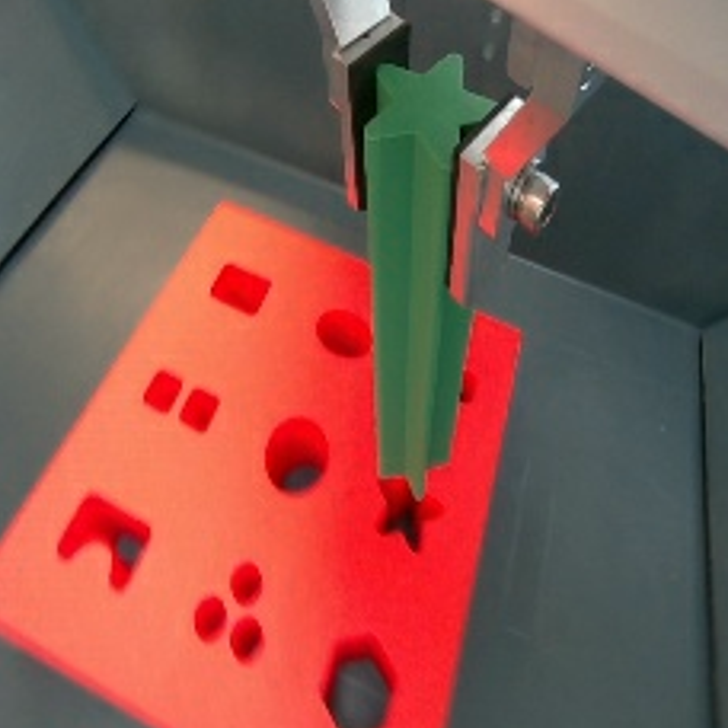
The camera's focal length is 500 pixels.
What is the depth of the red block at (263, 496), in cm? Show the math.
Physical size: about 22.5 cm
Endpoints: (83, 416), (470, 590)
Size in the image = sqrt((470 - 83)^2 + (590 - 416)^2) = 424 px
Depth = focal length * physical size / size in the image = 500 * 22.5 / 424 = 26.5 cm
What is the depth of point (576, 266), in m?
0.41
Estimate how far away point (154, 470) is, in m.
0.27
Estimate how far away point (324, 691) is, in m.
0.23
